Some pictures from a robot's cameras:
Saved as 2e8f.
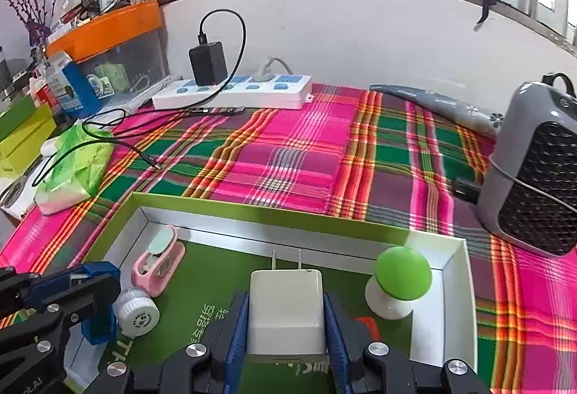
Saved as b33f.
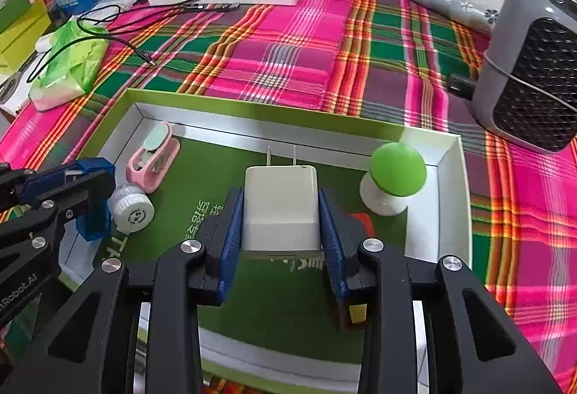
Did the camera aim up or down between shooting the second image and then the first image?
Up
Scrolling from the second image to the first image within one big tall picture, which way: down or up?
Up
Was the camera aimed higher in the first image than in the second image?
Yes
